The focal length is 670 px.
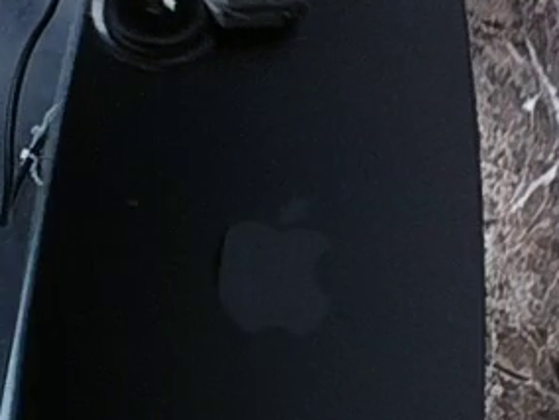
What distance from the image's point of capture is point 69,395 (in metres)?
0.085

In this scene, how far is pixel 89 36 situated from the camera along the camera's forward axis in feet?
0.334

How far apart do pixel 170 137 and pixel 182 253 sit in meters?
0.018

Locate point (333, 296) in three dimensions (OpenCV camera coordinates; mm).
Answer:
(8, 12, 97)

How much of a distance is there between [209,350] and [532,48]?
321mm

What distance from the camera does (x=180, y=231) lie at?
9.5 centimetres

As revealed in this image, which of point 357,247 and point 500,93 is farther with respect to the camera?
point 500,93

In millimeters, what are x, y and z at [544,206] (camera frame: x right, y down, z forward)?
(124, -4, 300)

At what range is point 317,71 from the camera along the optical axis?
10.9 cm

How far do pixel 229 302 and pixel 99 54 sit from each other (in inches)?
1.71

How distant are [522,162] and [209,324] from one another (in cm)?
26.2

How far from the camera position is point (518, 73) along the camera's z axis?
346mm

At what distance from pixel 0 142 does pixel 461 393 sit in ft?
1.503

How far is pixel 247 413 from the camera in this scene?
8.9 centimetres

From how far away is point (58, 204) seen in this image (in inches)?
3.63

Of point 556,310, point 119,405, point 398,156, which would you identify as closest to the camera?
point 119,405

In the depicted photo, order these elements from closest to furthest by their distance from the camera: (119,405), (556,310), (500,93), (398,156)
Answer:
1. (119,405)
2. (398,156)
3. (556,310)
4. (500,93)

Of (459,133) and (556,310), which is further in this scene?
(556,310)

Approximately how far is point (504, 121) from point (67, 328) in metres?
0.291

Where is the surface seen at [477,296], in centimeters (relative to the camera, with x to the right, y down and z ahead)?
(3.1, 1.3, 10.3)

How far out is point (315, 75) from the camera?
0.109m

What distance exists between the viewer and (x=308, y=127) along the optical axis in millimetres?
105

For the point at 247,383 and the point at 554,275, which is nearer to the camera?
the point at 247,383
